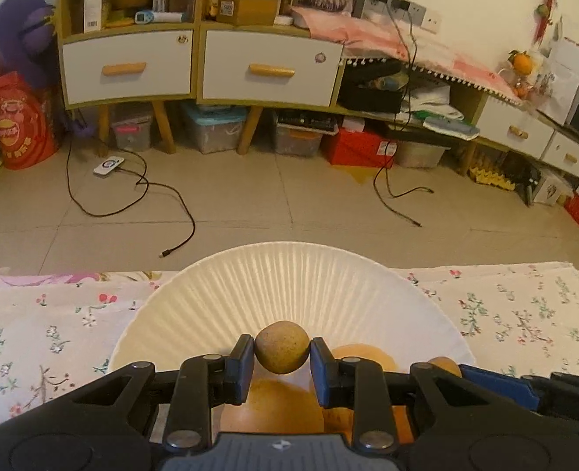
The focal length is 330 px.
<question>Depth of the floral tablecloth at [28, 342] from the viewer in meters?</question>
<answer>0.160 m</answer>
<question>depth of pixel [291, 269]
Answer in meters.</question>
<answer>0.208 m</answer>
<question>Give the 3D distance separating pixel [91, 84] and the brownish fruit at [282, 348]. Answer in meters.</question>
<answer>0.890 m</answer>
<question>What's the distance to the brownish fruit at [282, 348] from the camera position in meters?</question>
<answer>0.140 m</answer>
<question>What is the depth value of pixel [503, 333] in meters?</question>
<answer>0.236 m</answer>
